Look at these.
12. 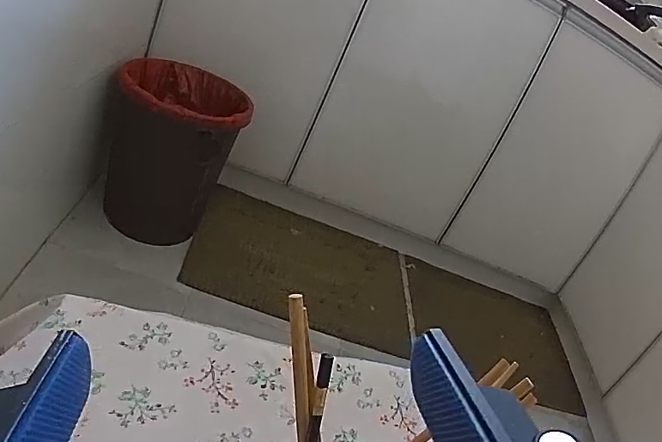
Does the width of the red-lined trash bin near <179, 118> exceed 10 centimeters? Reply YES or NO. YES.
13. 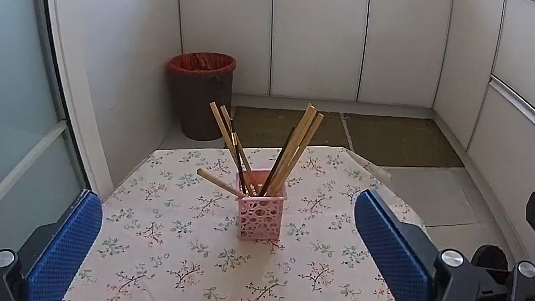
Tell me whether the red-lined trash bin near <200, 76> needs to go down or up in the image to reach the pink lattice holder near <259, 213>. down
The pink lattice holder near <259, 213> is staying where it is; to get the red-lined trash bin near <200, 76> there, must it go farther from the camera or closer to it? closer
